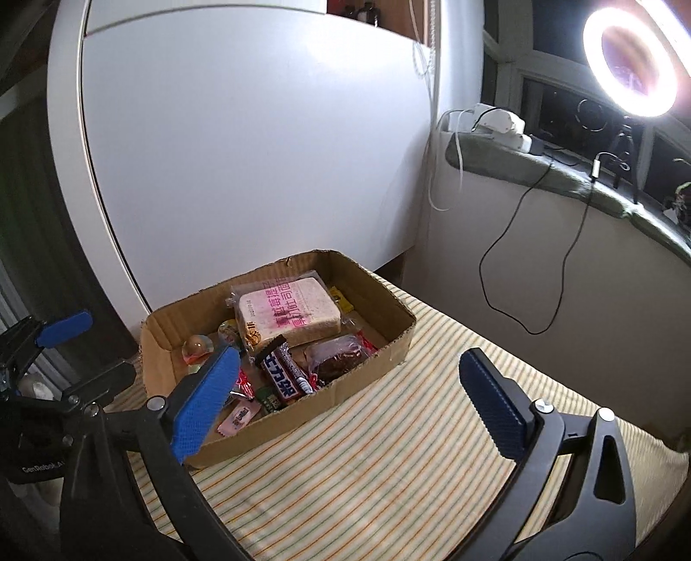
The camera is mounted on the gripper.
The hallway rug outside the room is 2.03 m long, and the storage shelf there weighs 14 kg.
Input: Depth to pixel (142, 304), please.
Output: About 25.5 centimetres from the camera.
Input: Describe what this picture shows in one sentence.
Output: A cardboard box of packaged snacks sits on a striped cloth beside a white panel, with black gripper fingers with blue pads in the foreground and a lit ring light by the window.
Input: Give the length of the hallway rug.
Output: 2.03 m
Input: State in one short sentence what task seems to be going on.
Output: The robot seems to be picking snacks from a box or placing them in it.
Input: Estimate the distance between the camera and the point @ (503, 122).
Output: Roughly 40.5 centimetres from the viewpoint.
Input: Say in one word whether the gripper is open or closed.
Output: Open
